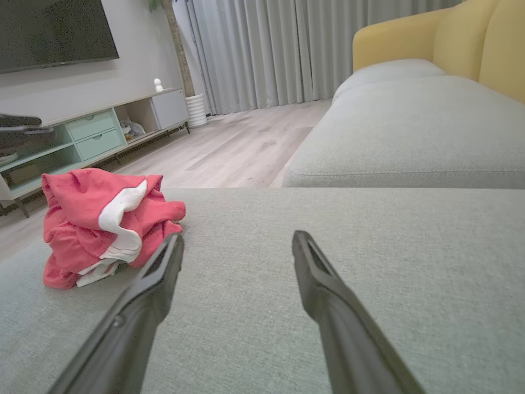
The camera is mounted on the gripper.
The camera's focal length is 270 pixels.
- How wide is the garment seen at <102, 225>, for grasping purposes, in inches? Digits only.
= 4
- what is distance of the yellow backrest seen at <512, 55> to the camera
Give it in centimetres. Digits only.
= 81
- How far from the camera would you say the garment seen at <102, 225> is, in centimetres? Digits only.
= 25
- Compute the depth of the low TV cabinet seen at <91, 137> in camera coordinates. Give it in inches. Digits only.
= 82
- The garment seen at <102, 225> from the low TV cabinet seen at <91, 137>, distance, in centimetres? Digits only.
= 218
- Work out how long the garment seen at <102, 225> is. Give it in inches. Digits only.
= 6
